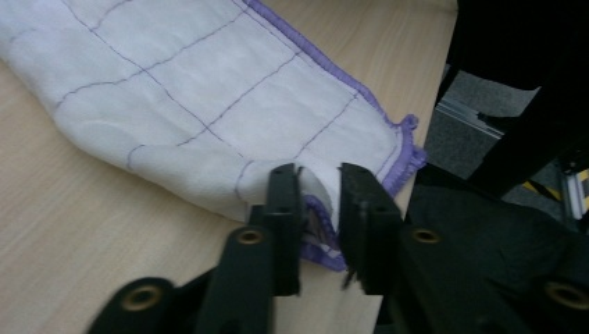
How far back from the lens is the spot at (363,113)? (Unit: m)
0.178 meters
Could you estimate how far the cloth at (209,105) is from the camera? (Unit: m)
0.155 meters
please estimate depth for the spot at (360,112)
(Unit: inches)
7.0 inches
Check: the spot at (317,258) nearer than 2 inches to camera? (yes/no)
no
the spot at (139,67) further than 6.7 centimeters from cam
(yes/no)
yes
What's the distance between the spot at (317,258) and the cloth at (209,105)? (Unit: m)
0.093 meters
